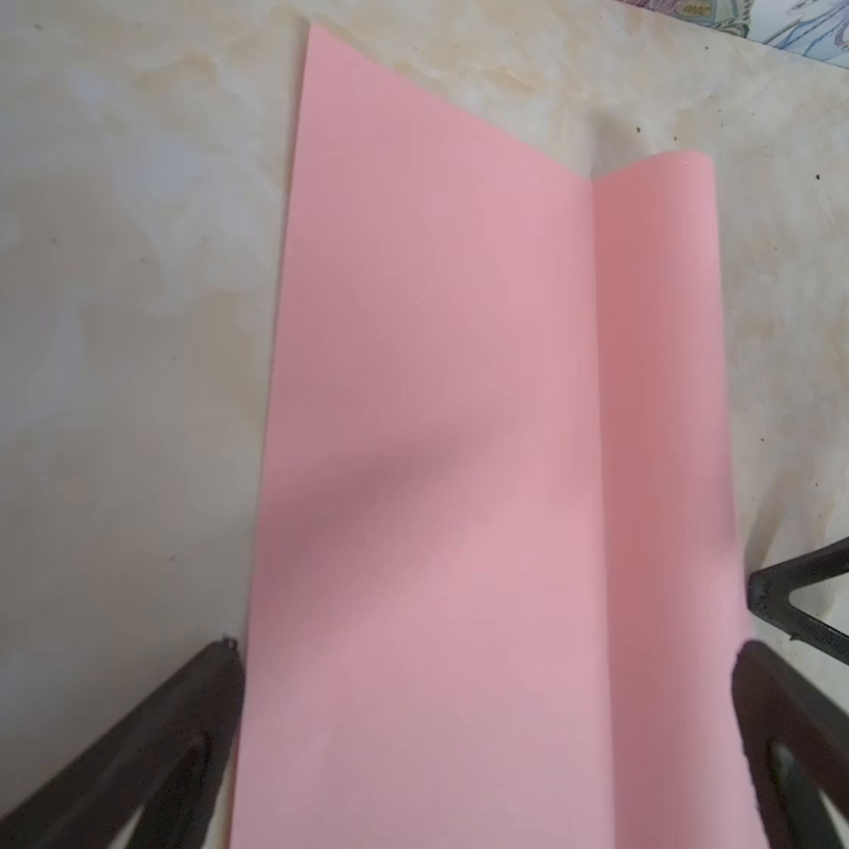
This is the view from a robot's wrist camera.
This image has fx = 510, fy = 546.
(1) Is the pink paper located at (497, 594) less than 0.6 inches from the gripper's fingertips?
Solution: No.
